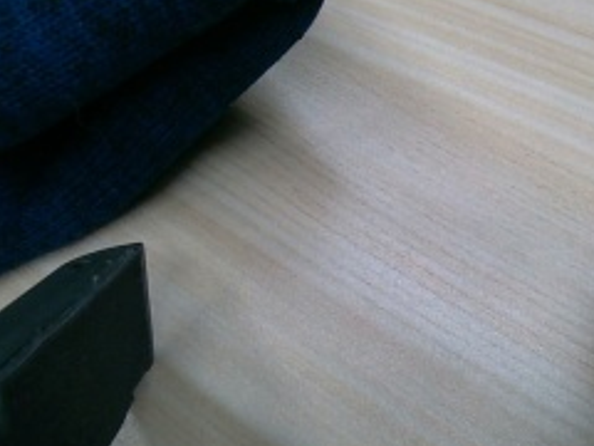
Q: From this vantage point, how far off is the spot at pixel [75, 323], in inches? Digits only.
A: 2.6
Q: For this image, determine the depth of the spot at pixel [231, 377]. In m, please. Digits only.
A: 0.100
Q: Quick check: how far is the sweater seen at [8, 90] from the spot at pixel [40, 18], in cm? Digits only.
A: 1.4
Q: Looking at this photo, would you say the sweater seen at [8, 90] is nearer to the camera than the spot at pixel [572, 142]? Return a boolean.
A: true
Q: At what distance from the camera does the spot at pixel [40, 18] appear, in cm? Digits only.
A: 9.1
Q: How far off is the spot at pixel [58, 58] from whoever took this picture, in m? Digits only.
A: 0.094
